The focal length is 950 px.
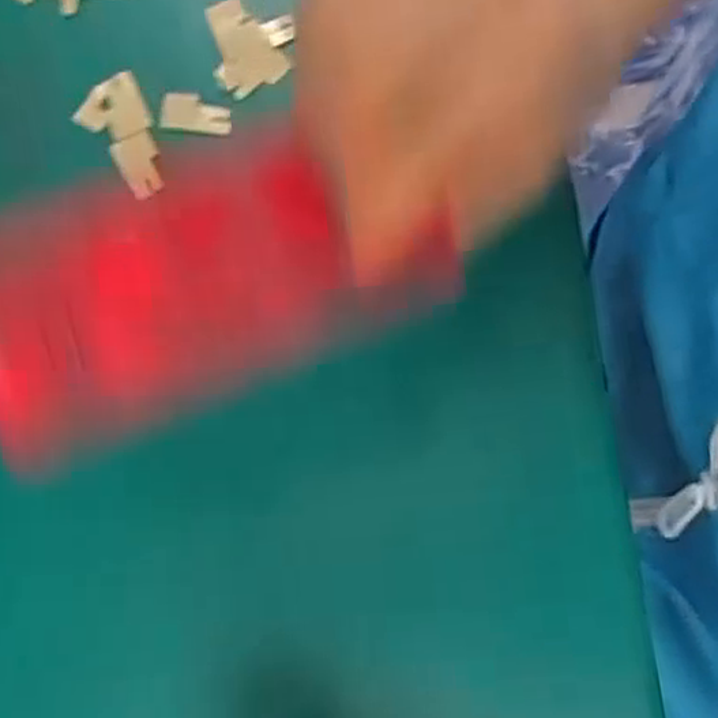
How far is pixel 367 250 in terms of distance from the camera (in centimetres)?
23.2

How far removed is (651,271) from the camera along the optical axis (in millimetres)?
317

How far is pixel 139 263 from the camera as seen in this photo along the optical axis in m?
0.242

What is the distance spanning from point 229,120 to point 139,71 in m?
0.044

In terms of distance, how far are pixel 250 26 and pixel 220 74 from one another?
2.6 cm

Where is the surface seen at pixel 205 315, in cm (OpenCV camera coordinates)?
(-3.9, -1.1, 23.9)

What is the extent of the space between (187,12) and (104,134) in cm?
6.3

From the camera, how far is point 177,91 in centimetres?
38.2

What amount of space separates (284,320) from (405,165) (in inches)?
1.91

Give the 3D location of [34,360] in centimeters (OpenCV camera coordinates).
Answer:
(-8.0, 0.0, 23.4)

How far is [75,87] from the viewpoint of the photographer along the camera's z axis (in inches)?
15.19

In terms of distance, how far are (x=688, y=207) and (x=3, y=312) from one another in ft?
0.663

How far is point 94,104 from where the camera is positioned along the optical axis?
14.93 inches

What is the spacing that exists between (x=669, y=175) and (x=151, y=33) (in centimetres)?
21.6

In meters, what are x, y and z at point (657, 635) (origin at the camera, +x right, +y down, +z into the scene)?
(0.106, 0.098, 0.339)

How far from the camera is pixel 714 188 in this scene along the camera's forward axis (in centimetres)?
28.4

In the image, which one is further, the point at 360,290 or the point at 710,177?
the point at 710,177

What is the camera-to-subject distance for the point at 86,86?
387 millimetres

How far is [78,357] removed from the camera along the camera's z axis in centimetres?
23.5
